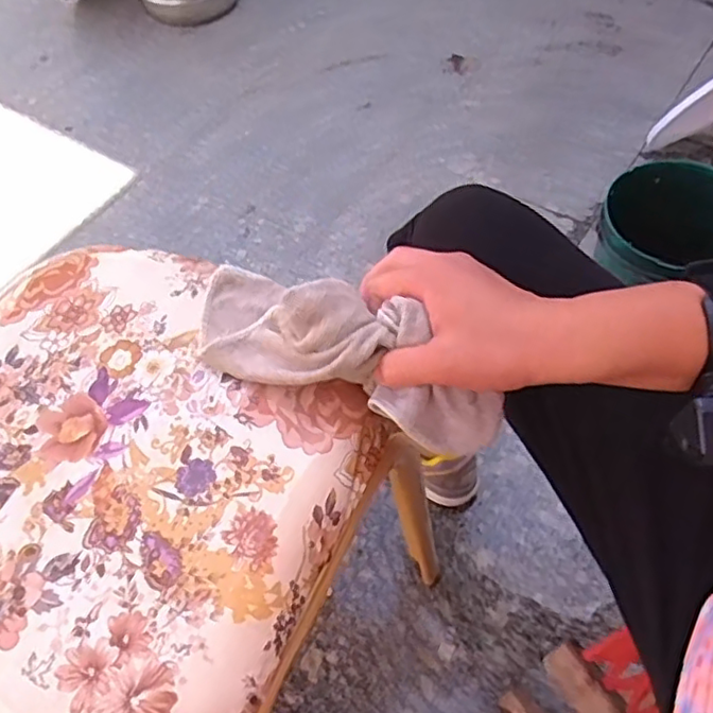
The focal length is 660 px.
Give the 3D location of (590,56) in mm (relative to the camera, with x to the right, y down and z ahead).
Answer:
(491, -630, 1390)

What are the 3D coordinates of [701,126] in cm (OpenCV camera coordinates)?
(60.4, -40.2, 115.8)

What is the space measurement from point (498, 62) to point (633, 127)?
1.044 ft

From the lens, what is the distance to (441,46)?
145.4 cm

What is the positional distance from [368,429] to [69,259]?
10.33 inches

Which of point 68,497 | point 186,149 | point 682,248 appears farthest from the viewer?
point 186,149

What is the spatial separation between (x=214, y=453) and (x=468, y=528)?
22.50 inches

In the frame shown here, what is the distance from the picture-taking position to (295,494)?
369 mm

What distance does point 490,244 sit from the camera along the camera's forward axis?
1.805 ft

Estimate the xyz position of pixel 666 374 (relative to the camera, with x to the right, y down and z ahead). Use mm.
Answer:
(169, 10, 360)

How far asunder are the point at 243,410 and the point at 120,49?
1.460 metres

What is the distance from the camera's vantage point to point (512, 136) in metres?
1.298

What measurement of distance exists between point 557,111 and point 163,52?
89.4cm

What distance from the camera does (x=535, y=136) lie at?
1.290m

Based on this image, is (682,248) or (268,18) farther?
(268,18)

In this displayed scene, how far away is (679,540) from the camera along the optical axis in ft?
1.413

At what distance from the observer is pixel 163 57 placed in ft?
4.959

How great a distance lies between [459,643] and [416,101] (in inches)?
41.36

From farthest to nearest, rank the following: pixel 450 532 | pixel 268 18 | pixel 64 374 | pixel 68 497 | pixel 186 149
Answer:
pixel 268 18 > pixel 186 149 > pixel 450 532 > pixel 64 374 > pixel 68 497

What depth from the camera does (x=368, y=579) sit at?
2.763 feet

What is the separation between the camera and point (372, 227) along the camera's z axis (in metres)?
1.176

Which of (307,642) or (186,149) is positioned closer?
(307,642)

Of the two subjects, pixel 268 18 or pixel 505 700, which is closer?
pixel 505 700
